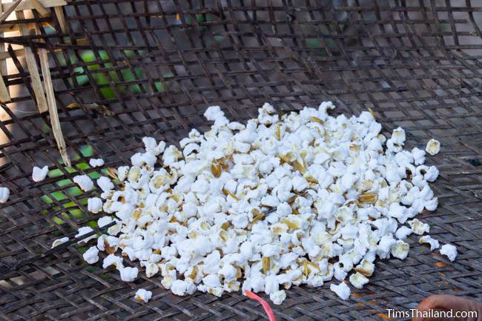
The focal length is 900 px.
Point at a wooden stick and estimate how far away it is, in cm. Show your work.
Pixel: (53, 106)
Endpoints: (40, 48), (67, 165)
Size in pixels = sqrt((67 - 40)**2 + (165 - 48)**2) = 120 px
Actual size ~ 7.0 cm
Depth = focal length * actual size / size in pixels = 900 * 7.0 / 120 = 52.5 cm
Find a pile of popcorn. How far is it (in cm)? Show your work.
Pixel: (265, 205)
Endpoints: (54, 244), (437, 176)
Size in pixels = sqrt((437 - 54)**2 + (244 - 176)**2) = 389 px
Actual size ~ 21.1 cm
Depth = focal length * actual size / size in pixels = 900 * 21.1 / 389 = 48.8 cm
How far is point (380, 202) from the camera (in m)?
0.489
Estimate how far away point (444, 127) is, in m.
0.541
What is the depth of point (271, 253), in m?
0.457
